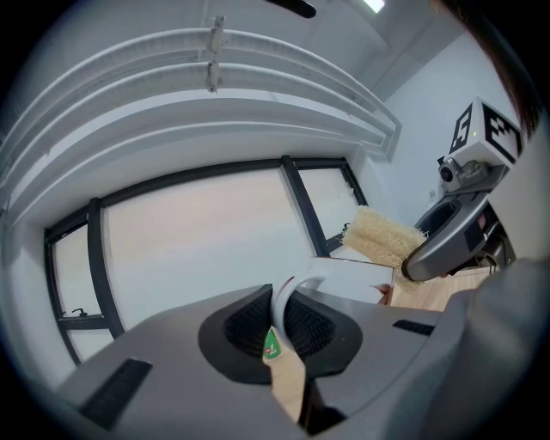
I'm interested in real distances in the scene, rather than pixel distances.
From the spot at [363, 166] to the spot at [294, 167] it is 0.84m.
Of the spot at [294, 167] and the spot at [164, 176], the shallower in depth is the spot at [164, 176].
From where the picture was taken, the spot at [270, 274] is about 0.88m away.
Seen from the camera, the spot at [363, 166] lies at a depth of 1.22m.
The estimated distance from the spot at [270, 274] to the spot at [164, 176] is 1.05m.
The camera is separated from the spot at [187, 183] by 0.86m.
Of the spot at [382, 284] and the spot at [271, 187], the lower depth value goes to the spot at [382, 284].
